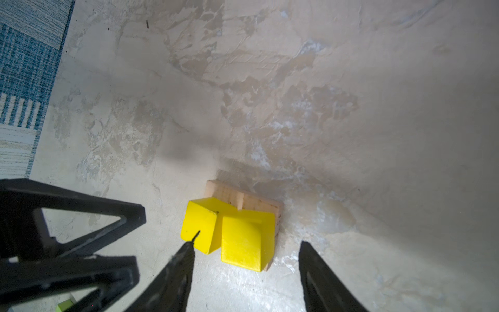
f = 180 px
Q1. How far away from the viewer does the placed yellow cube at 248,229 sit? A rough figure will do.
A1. Roughly 12cm.

